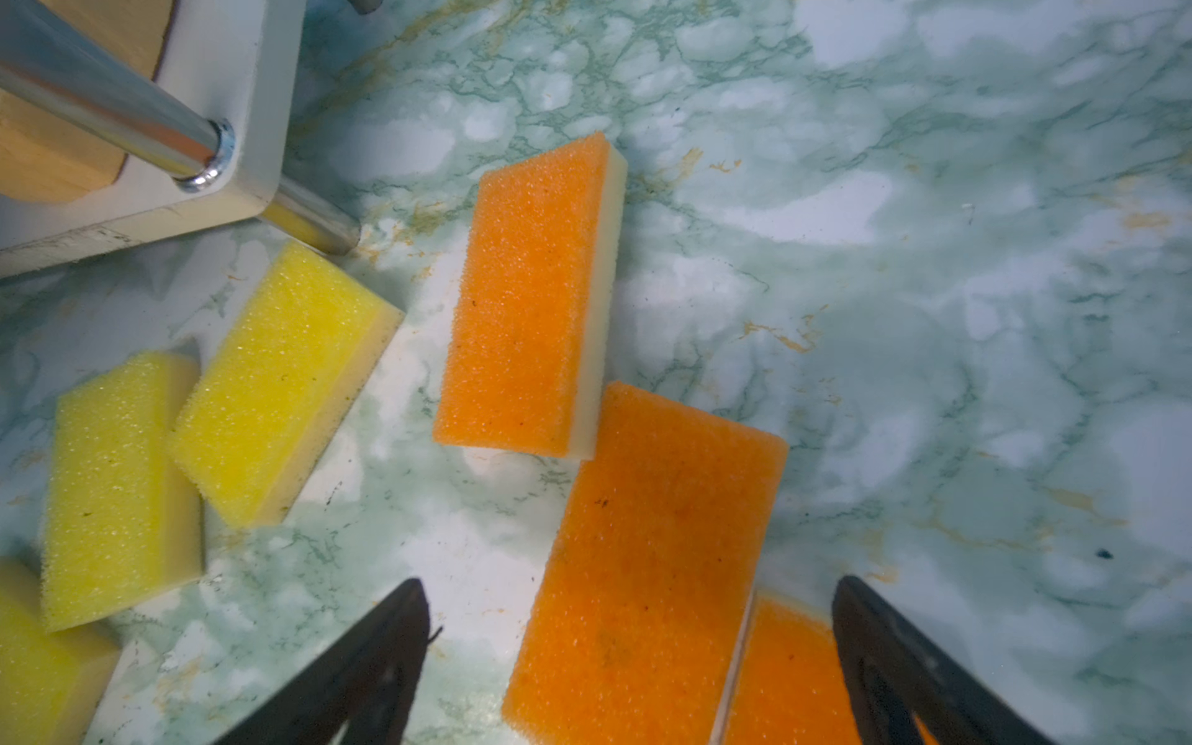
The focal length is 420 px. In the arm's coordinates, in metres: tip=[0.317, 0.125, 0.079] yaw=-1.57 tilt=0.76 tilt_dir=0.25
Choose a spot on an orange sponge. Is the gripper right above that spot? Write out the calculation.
Orange sponge: at (643, 593)
Going straight down, the gripper lands at: (656, 559)
Offset right in the picture ≈ -0.005 m
Offset up in the picture ≈ -0.011 m
Picture right, in the arm's axes = (cos(yaw), sin(yaw)) = (cos(-1.57), sin(-1.57)) = (0.001, -1.000)
Picture up, in the arm's axes = (-sin(yaw), cos(yaw)) = (1.000, 0.001)
Move = offset right × picture right + offset up × picture up = -0.005 × (0.001, -1.000) + (-0.011) × (1.000, 0.001) = (-0.011, 0.005) m
Target = tip + move = (0.317, 0.125) + (-0.011, 0.005) = (0.306, 0.130) m
Distance to move = √((-0.011)² + 0.005²) = 0.012 m
Lined up (within 0.02 m)? 0.012 < 0.02, so yes
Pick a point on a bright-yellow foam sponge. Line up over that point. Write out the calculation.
Bright-yellow foam sponge: at (279, 386)
Going straight down, the gripper lands at: (656, 559)
Offset right in the picture ≈ -0.177 m
Offset up in the picture ≈ 0.064 m
Picture right, in the arm's axes = (cos(yaw), sin(yaw)) = (cos(-1.57), sin(-1.57)) = (0.001, -1.000)
Picture up, in the arm's axes = (-sin(yaw), cos(yaw)) = (1.000, 0.001)
Move = offset right × picture right + offset up × picture up = -0.177 × (0.001, -1.000) + 0.064 × (1.000, 0.001) = (0.064, 0.177) m
Target = tip + move = (0.317, 0.125) + (0.064, 0.177) = (0.381, 0.302) m
Distance to move = √(0.064² + 0.177²) = 0.188 m
Lined up to begin with (within 0.02 m)? 0.188 ≥ 0.02, so no
